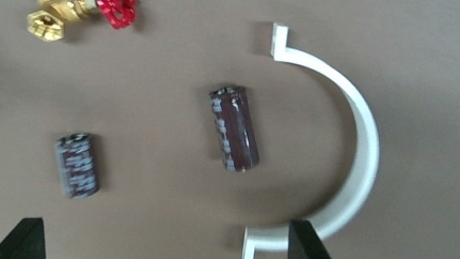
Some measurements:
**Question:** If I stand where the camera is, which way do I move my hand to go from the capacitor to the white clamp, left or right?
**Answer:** right

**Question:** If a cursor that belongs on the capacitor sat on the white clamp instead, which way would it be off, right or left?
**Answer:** right

